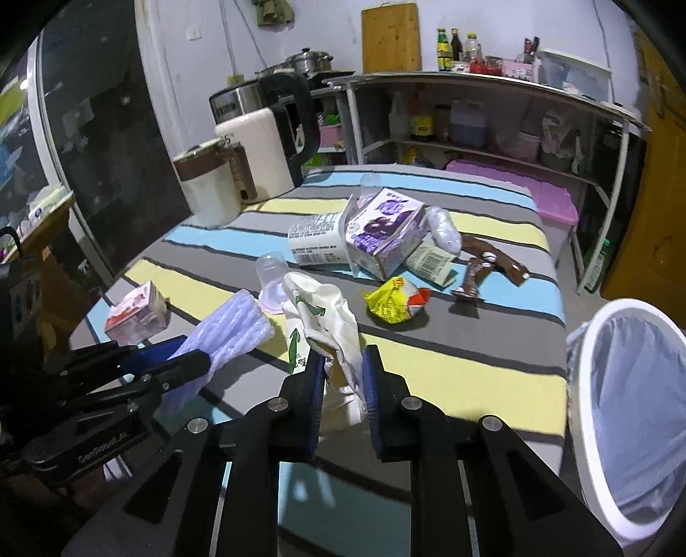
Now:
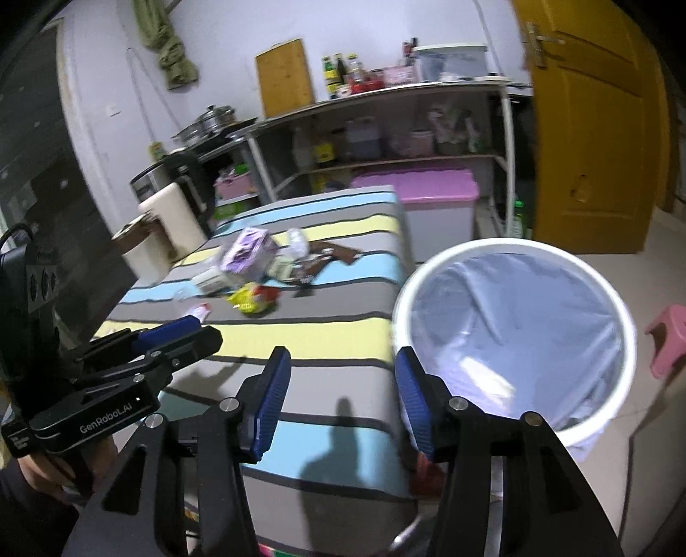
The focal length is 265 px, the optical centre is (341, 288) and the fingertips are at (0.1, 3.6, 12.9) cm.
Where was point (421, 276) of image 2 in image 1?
[596, 328]
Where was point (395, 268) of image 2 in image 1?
[561, 306]
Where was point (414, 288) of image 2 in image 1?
[592, 343]
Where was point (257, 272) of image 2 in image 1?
[398, 259]
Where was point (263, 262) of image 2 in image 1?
[409, 248]
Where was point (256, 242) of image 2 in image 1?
[406, 215]
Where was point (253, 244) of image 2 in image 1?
[400, 217]
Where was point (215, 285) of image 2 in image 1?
[323, 257]
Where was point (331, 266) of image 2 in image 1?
[489, 277]
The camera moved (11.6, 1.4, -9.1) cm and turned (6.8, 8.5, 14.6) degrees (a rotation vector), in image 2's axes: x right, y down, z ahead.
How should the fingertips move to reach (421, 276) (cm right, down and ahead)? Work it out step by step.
Same point in image 1: (596, 328)
Lens distortion: too large to triangulate
Estimated depth ≈ 26.1 cm
Right of the camera ≈ 8.2 cm
Down from the camera ≈ -1.2 cm
From the fingertips = (right, down, depth) − fingertips = (8.2, -1.2, 26.1) − (0.1, 3.6, 12.9) = (8.1, -4.8, 13.2) cm
Would closing now pinch that exact spot? no
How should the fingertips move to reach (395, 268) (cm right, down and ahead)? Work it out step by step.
Same point in image 1: (561, 306)
Lens distortion: too large to triangulate
Estimated depth ≈ 30.3 cm
Right of the camera = (x − centre x) × depth / focal length = (395 − 341) × 30.3 / 265 = 6.2 cm
Down from the camera = (y − centre y) × depth / focal length = (268 − 288) × 30.3 / 265 = -2.3 cm
From the fingertips = (right, down, depth) − fingertips = (6.2, -2.3, 30.3) − (0.1, 3.6, 12.9) = (6.1, -5.9, 17.4) cm
Would closing now pinch that exact spot? no
